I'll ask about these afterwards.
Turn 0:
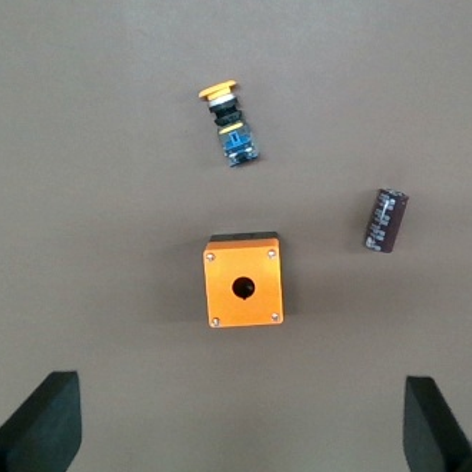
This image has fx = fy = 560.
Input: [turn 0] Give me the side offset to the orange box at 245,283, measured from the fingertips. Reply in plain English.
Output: The left/right gap between the gripper fingers and the orange box at 245,283 measures 2.3 cm left.
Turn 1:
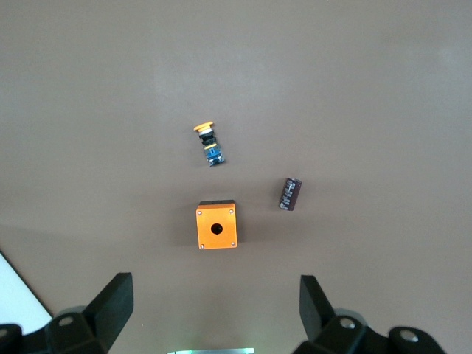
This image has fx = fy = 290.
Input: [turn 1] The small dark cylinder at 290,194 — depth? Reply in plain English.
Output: The range from the camera to the small dark cylinder at 290,194 is 55.7 cm.
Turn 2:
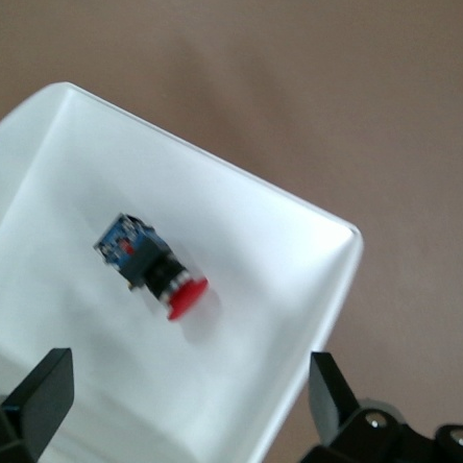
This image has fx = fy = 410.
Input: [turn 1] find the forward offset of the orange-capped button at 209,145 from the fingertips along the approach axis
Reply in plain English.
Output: Along where the gripper points, the separation between its tips and the orange-capped button at 209,145 is 37.7 cm.
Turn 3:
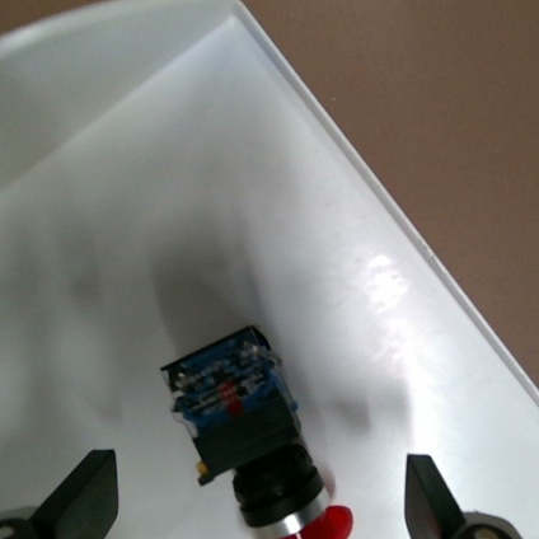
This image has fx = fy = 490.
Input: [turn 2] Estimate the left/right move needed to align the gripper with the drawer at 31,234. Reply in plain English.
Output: The TCP must translate sideways to align with the drawer at 31,234, by 14.3 cm left.
